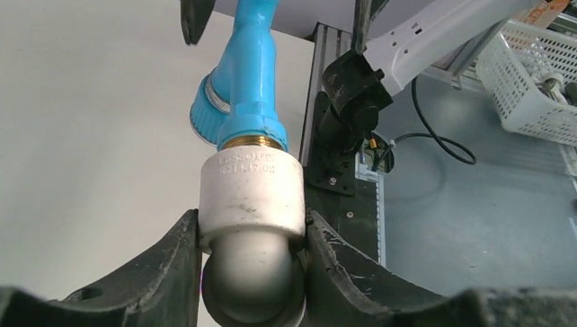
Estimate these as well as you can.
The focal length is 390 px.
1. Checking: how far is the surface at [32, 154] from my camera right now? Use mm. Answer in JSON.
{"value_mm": 455}
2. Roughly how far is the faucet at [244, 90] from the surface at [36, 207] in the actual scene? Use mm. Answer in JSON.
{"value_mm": 384}
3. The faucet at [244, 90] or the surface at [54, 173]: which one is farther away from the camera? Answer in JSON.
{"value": "surface at [54, 173]"}
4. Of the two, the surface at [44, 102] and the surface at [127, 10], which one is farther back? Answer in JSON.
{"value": "surface at [127, 10]"}
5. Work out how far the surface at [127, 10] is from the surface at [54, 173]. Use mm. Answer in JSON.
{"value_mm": 361}
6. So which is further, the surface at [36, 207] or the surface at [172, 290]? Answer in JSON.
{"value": "surface at [36, 207]"}
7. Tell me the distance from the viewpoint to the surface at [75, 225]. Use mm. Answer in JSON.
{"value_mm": 420}
